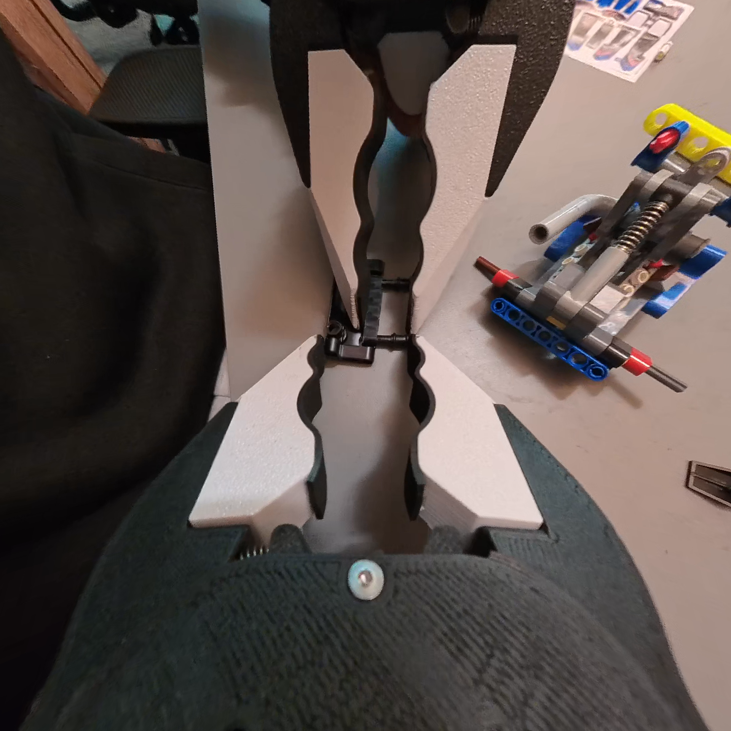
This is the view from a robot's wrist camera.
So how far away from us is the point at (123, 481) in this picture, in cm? approx. 15.4 cm
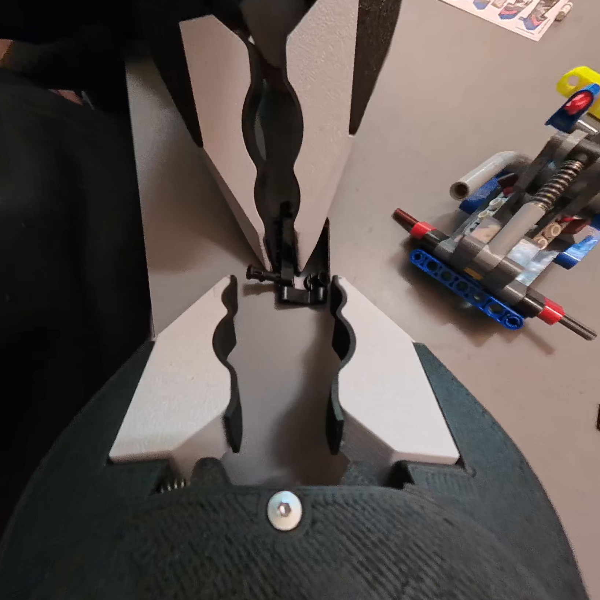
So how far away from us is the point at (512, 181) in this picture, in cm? approx. 14.5 cm
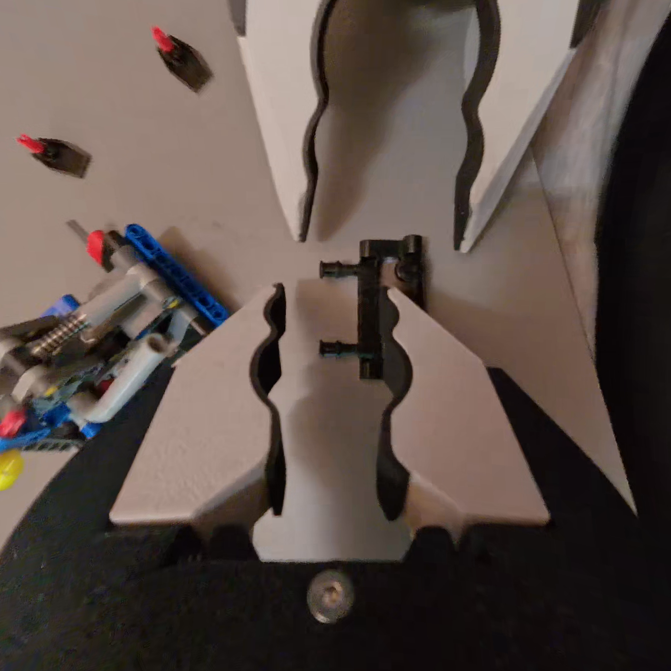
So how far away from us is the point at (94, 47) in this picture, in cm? approx. 18.7 cm
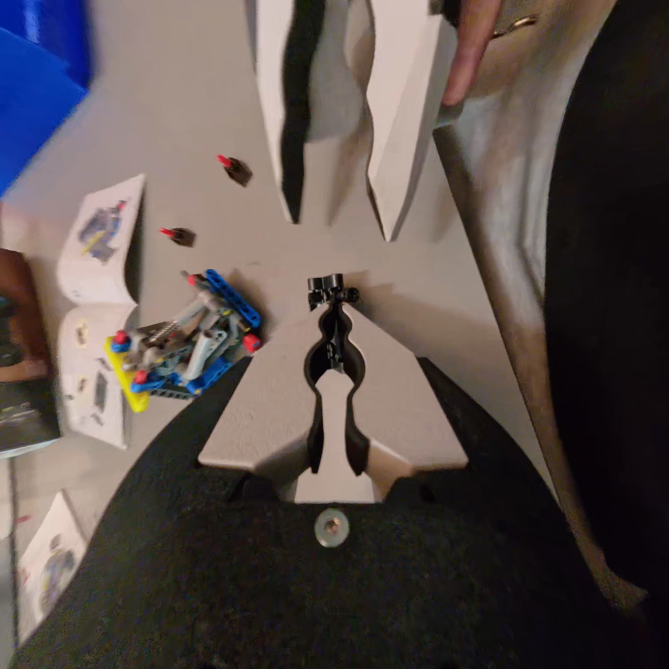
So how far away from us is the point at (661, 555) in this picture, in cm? approx. 11.6 cm
